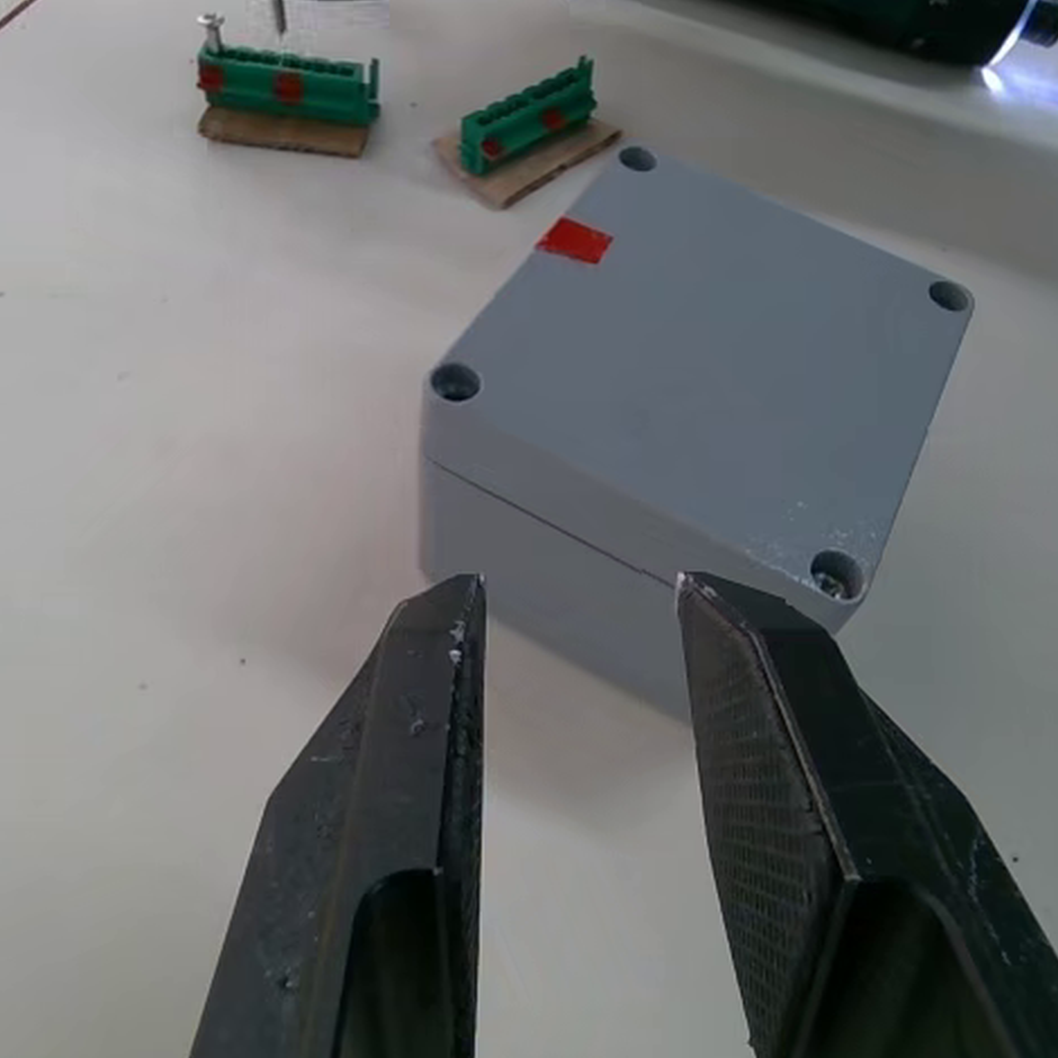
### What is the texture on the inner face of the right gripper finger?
It has a grid-like texture of small raised or recessed cells.

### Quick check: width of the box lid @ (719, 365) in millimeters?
70

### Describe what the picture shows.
A pair of black gripper fingers points toward a grey box on a pale surface, with small green parts and a dark object with a light in the background.

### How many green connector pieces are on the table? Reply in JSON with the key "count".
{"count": 2}

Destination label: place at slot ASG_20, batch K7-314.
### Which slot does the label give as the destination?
The label gives slot ASG_20 as the destination.

